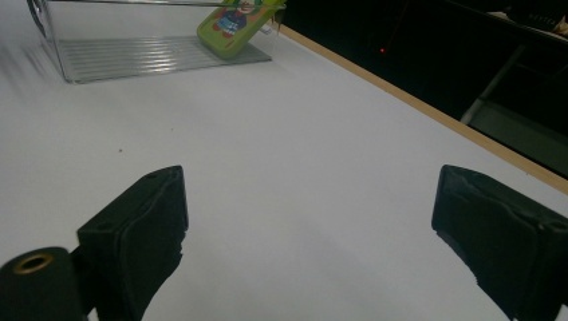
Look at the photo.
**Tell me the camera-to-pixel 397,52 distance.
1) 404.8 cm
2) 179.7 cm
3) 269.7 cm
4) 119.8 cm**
2) 179.7 cm

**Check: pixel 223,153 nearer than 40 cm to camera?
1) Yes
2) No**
1) Yes

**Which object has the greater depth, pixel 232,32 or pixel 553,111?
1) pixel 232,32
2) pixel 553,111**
2) pixel 553,111

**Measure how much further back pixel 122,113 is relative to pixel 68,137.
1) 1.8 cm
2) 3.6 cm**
2) 3.6 cm

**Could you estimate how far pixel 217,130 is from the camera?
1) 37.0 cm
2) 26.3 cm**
2) 26.3 cm

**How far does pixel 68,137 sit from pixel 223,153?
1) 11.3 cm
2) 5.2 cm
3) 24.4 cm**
1) 11.3 cm

